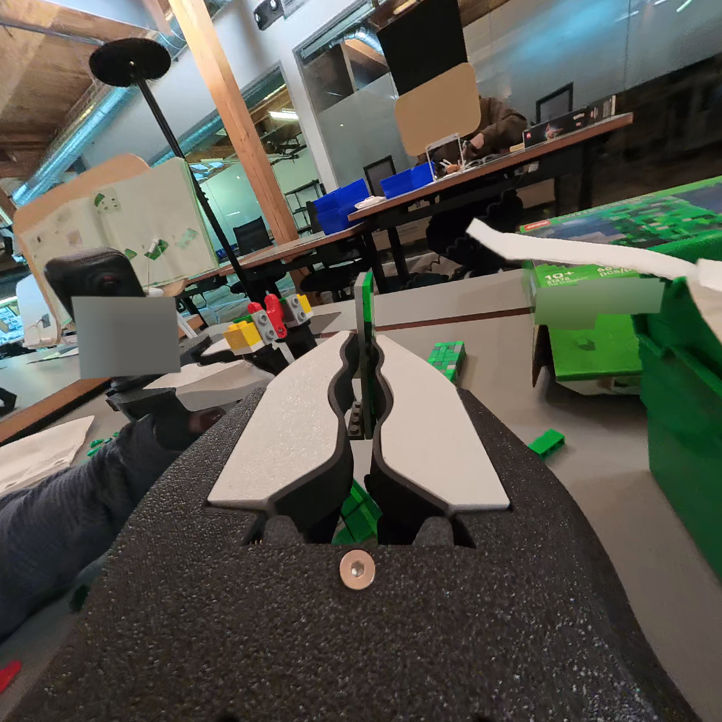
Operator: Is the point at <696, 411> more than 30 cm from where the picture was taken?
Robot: no
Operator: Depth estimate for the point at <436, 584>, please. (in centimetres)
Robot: 4.8 cm
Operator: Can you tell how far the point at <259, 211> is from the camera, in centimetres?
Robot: 458.0 cm
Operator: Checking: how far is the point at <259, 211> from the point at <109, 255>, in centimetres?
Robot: 507.8 cm
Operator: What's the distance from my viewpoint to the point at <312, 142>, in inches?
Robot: 141.3 in
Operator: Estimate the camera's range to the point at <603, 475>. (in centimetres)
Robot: 18.3 cm
